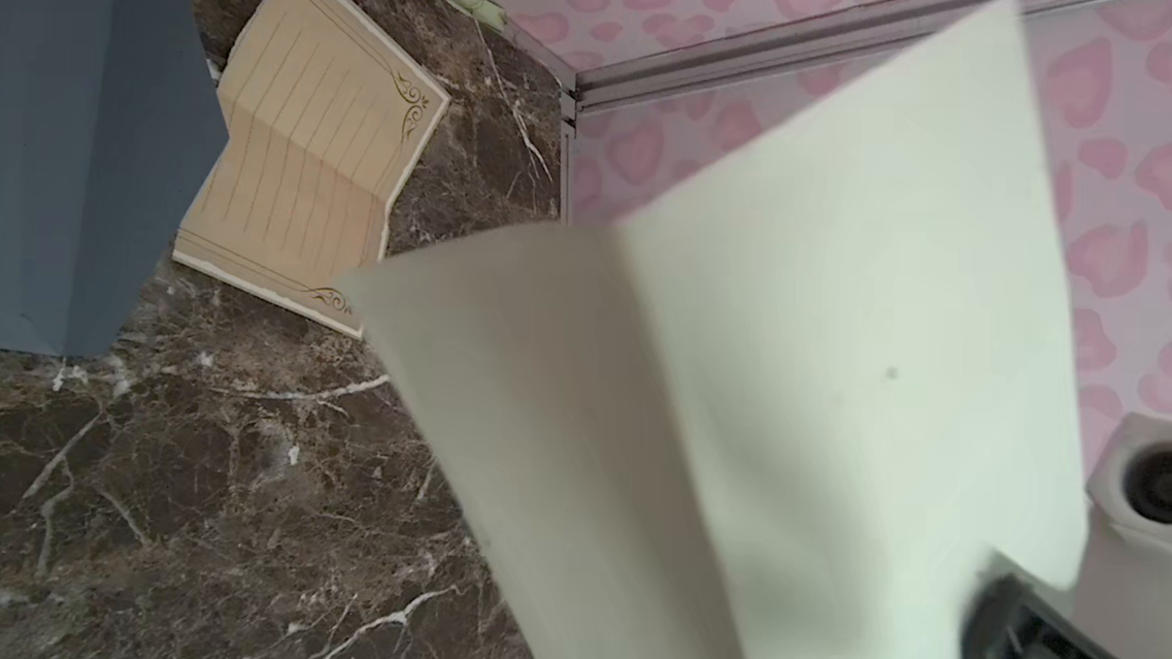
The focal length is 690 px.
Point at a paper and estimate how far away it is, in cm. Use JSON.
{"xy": [335, 105], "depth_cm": 45.0}
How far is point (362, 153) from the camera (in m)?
0.475
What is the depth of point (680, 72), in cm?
72.2
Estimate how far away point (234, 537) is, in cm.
39.9
